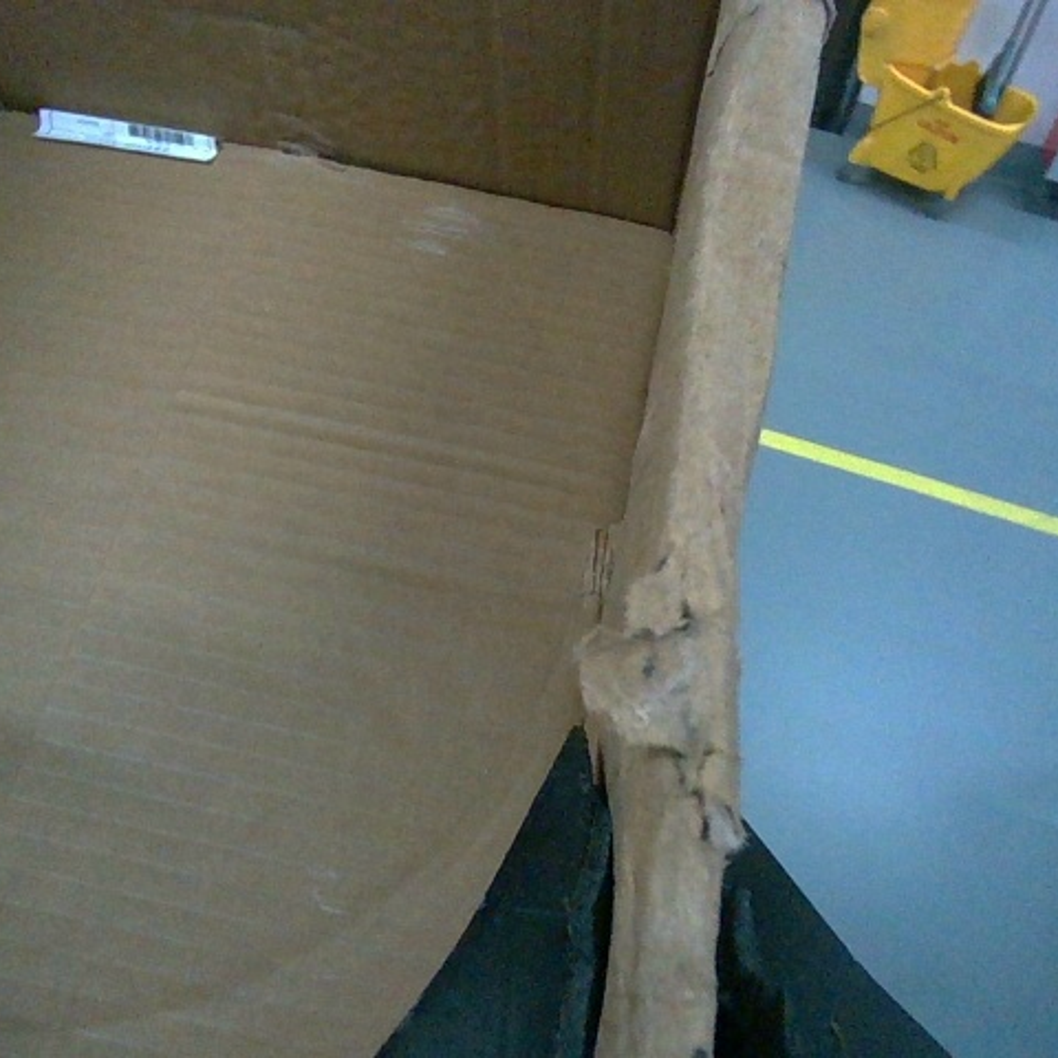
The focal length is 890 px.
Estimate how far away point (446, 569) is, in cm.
25.6
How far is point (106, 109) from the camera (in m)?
0.311
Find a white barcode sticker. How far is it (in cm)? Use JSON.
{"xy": [128, 135], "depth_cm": 31.3}
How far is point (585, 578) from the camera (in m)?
0.255
